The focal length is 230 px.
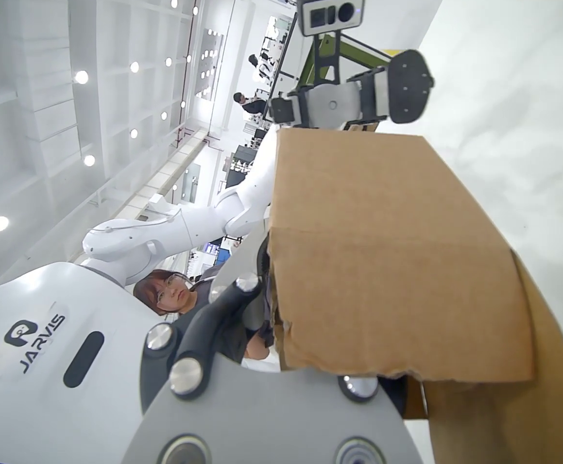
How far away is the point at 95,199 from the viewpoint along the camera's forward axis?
4511mm

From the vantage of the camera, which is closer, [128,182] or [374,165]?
[374,165]

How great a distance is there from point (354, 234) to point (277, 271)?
0.097 ft

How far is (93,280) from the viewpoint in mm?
360

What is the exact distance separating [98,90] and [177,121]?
268.3 centimetres

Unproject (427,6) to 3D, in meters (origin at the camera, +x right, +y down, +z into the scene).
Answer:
(0.960, -1.473, 1.249)

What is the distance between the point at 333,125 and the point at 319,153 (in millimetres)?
151

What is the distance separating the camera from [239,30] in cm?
514.4

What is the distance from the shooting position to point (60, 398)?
0.253 meters

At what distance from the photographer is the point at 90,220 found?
4477 millimetres

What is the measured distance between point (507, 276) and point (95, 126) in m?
5.657

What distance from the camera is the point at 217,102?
601.6 cm

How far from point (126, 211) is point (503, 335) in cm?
639.3

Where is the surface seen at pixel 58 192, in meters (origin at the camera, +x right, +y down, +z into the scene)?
(-3.951, -0.684, 3.806)

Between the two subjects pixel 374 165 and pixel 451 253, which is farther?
pixel 374 165

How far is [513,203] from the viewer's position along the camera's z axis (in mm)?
240

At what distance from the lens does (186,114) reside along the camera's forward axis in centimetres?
624.4

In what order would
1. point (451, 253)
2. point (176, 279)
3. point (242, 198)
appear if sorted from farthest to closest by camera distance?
point (176, 279)
point (242, 198)
point (451, 253)

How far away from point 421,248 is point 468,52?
45.6cm

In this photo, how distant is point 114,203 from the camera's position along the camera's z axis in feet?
16.374

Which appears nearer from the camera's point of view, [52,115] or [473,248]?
[473,248]

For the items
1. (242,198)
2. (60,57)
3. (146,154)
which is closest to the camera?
(242,198)

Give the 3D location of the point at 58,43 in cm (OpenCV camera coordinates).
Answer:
(-345.8, -286.7, 296.0)
